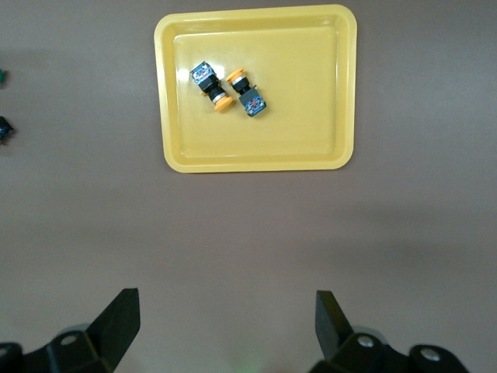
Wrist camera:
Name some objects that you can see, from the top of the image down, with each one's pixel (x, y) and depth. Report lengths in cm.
1. yellow tray: [301, 60], 51.8 cm
2. small blue black toy: [252, 102], 50.9 cm
3. small blue black toy: [6, 130], 55.8 cm

